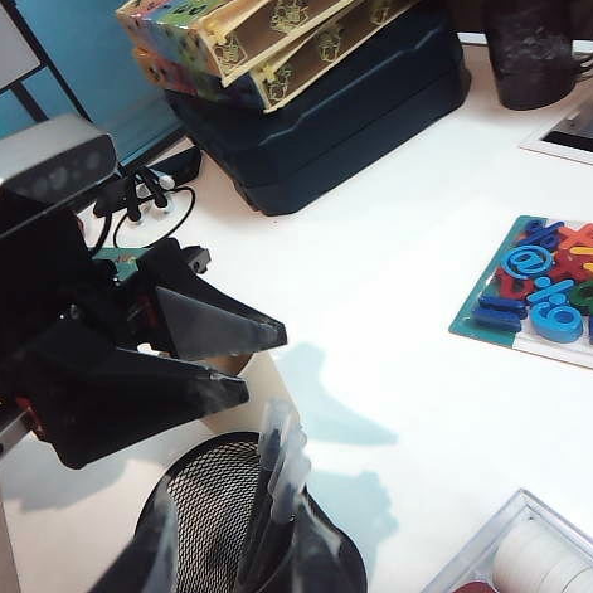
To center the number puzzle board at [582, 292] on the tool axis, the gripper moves 199 mm right and 119 mm down.
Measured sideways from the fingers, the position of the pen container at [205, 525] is 37 mm left.
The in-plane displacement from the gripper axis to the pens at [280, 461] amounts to 4 mm right and 111 mm down.
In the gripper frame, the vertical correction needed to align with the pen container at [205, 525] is 189 mm down.
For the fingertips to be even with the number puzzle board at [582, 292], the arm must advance 264 mm.
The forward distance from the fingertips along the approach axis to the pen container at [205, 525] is 134 mm.
